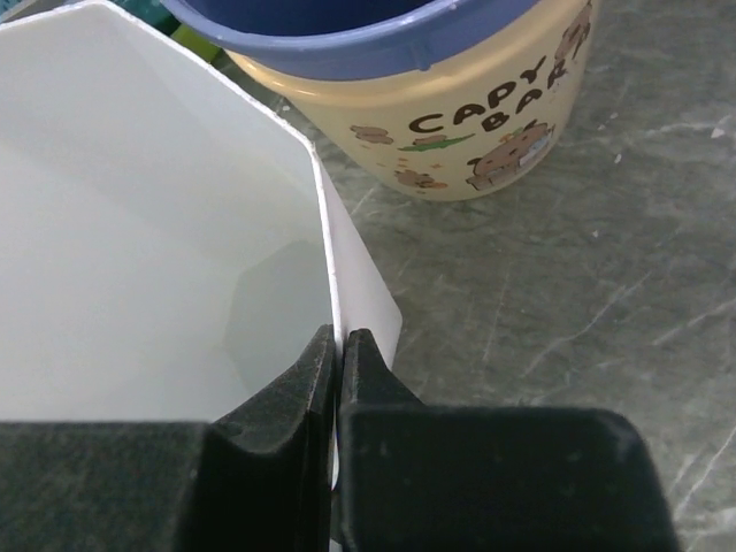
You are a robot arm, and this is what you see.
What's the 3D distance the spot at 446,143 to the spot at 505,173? It comes to 9.9 centimetres.
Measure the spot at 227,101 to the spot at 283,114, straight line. approx 37.8 centimetres
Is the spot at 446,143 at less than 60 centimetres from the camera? yes
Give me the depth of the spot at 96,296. About 25.8 centimetres.
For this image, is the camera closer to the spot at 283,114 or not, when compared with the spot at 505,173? no
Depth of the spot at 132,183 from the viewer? I'd say 23.4 centimetres.
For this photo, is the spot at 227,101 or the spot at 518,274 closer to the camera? The spot at 227,101.
